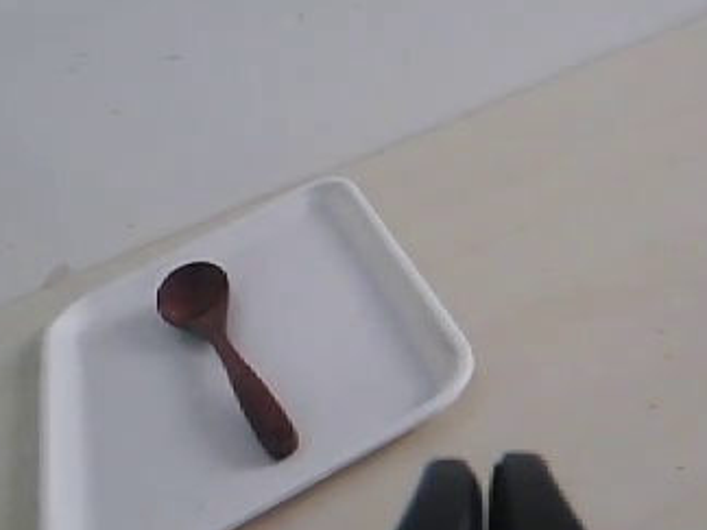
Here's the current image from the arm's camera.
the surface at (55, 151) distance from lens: 678 millimeters.
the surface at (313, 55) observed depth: 664 millimeters.
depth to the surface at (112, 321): 640 millimeters.
